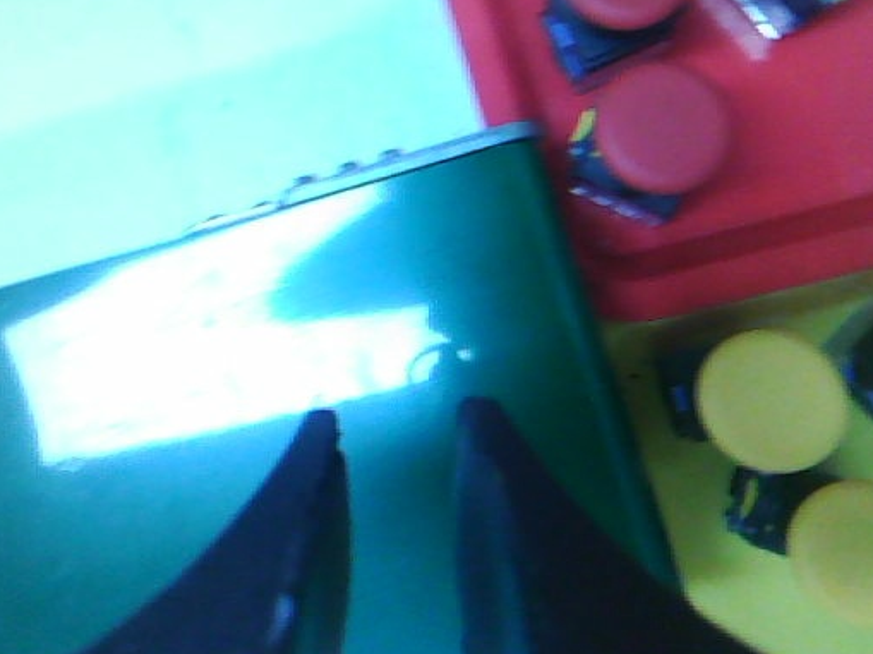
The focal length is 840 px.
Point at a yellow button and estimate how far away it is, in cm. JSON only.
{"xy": [769, 392], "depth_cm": 22.6}
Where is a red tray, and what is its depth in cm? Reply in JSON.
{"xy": [834, 186], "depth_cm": 30.1}
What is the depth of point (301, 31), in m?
0.334
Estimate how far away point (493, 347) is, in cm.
24.4
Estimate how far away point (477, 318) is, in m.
0.245
